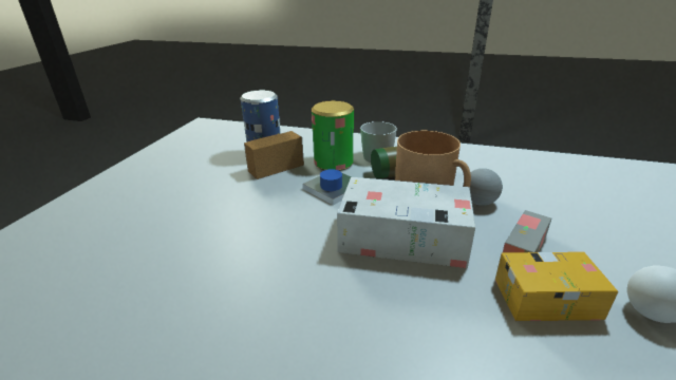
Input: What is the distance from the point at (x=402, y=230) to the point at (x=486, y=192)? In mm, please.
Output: 175 millimeters.
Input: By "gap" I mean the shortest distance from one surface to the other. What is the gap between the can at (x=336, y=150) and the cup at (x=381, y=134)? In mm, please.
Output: 17 millimeters.
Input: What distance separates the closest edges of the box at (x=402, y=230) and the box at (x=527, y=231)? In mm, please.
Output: 41 millimeters.
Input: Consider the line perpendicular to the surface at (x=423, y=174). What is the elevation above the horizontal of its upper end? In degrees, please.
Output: 1 degree.
